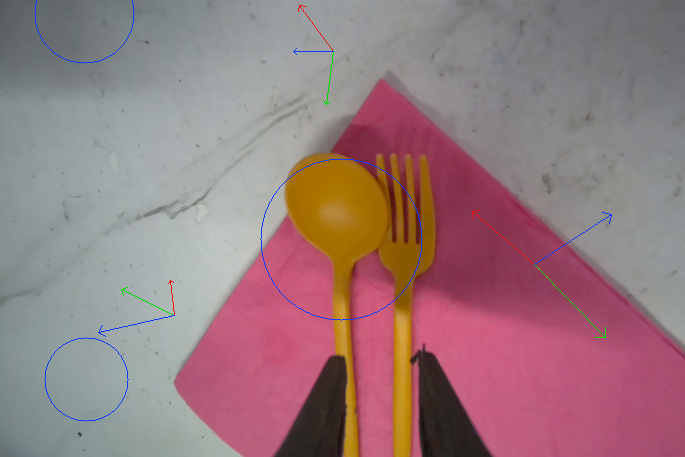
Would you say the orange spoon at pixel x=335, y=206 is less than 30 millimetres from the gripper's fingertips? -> No.
